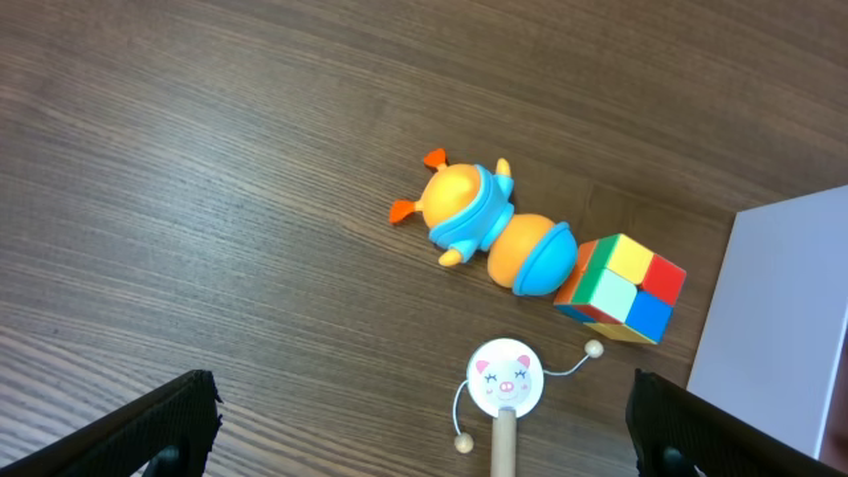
The sideways correction needed to align the end effector with the colour cube @ x=619, y=292 is 11.5 centimetres right.
The axial distance from the jaws to the colour cube @ x=619, y=292 is 14.3 centimetres.
